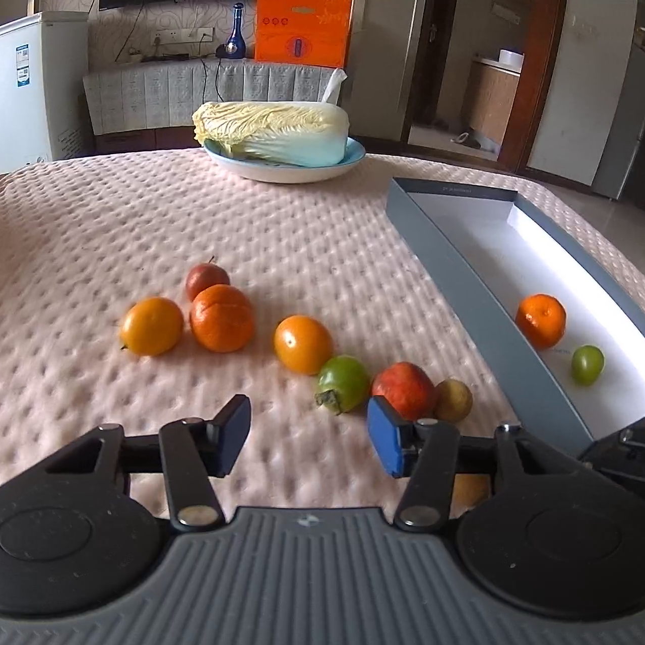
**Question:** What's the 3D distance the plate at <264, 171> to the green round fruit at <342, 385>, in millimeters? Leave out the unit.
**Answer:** 278

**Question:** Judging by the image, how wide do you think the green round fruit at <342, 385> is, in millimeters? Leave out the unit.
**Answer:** 27

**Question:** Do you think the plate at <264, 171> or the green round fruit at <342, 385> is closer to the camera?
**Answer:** green round fruit

